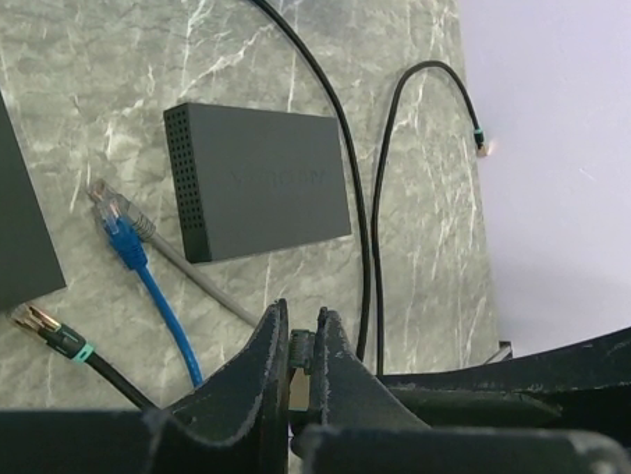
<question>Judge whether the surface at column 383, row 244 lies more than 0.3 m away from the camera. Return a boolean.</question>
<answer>true</answer>
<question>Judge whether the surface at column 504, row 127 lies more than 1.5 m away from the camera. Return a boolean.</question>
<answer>false</answer>
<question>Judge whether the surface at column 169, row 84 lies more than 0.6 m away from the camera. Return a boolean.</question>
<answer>false</answer>
